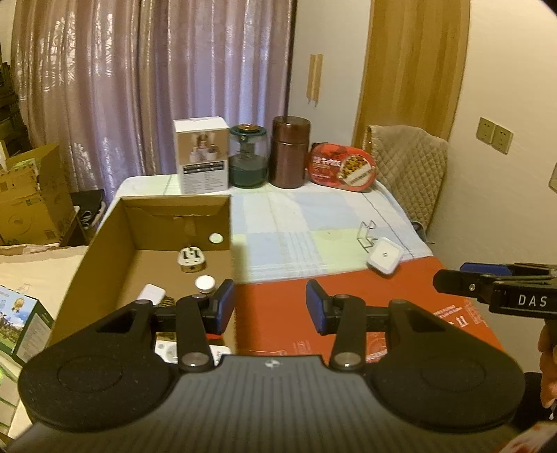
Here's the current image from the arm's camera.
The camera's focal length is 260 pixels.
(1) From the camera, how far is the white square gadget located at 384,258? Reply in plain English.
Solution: About 48.1 cm from the camera.
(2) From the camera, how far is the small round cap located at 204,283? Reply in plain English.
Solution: About 39.9 cm from the camera.
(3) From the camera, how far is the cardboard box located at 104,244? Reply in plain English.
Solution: About 34.7 cm from the camera.
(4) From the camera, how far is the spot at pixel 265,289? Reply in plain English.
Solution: About 44.5 cm from the camera.
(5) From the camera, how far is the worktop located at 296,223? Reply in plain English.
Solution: About 61.0 cm from the camera.
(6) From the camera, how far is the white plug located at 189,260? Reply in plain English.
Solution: About 45.6 cm from the camera.
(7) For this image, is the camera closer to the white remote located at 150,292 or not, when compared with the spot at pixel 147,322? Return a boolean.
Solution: false
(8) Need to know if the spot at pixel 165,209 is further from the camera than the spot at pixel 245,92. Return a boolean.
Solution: false
